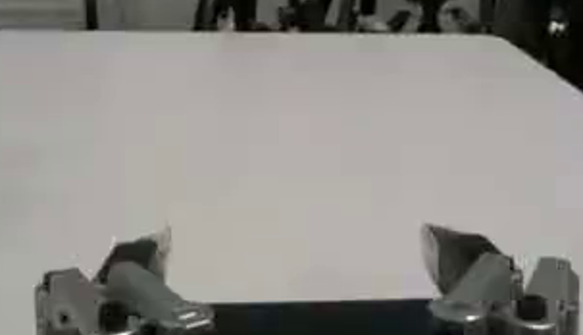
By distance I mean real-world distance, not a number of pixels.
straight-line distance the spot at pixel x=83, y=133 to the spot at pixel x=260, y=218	0.16 m
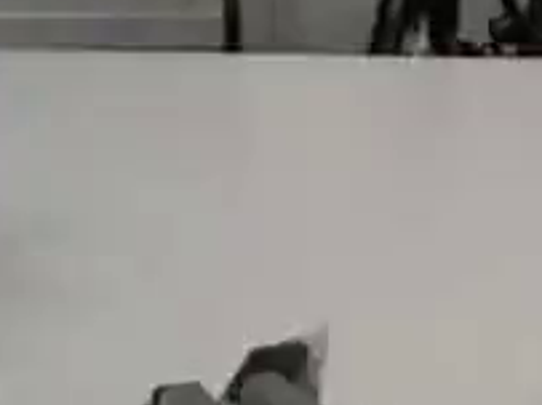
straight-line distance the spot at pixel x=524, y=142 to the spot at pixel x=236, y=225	0.19 m
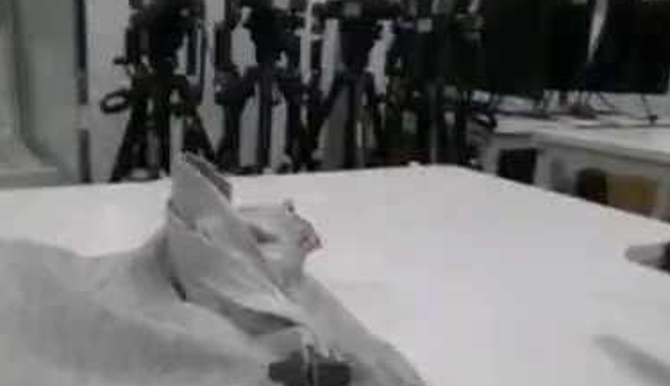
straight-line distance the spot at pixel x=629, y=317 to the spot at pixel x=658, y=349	0.05 m
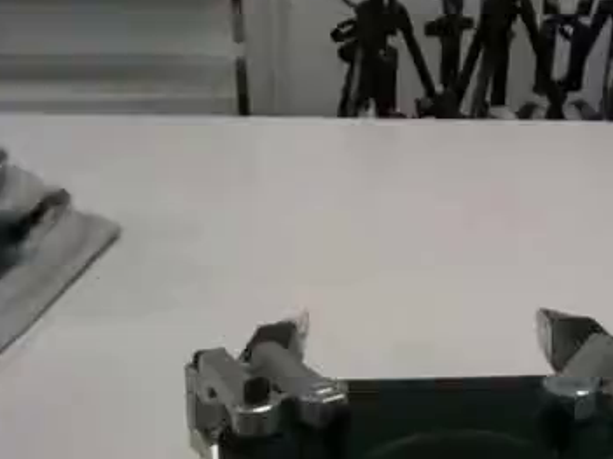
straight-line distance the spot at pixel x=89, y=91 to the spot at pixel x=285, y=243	0.85 m
